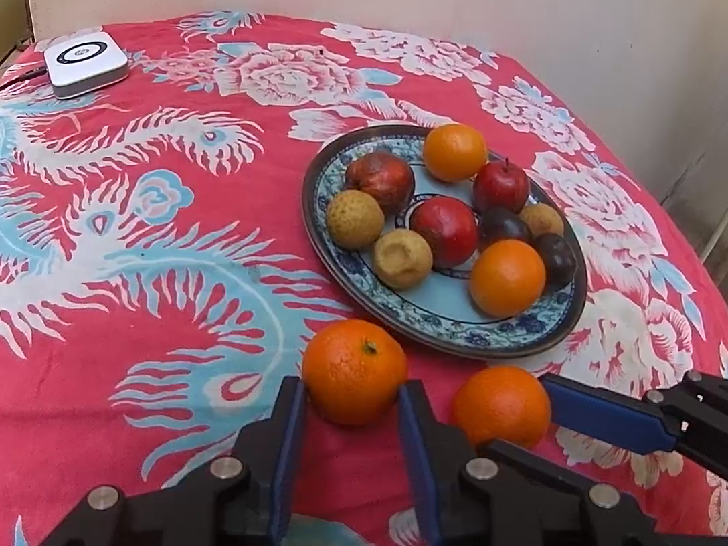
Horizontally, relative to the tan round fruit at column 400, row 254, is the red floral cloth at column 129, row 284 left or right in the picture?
left
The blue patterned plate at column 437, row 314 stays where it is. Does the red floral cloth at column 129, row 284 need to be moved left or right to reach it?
right
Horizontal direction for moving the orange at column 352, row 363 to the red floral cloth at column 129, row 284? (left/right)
left
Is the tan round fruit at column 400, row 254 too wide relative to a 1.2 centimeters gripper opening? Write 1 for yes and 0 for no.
1
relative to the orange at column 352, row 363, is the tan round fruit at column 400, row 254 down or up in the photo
up
